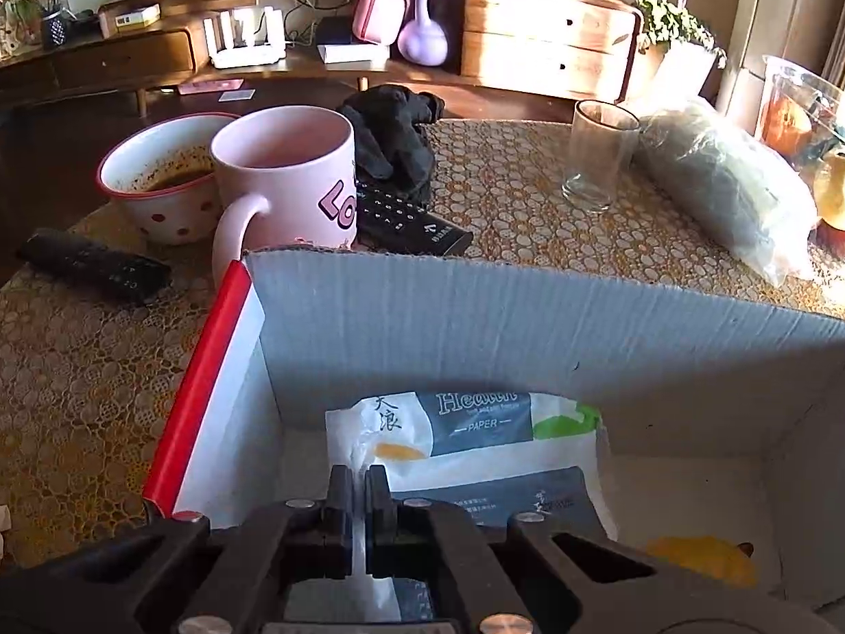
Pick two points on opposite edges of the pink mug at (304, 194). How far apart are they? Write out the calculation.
Actual size ≈ 7.6 cm
Opposite edges: (219, 196), (356, 194)
Size in pixels = √((356 − 219)² + (196 − 194)²) = 137 px
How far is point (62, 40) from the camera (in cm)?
138.5
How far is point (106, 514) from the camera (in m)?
0.224
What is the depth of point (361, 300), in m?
0.183
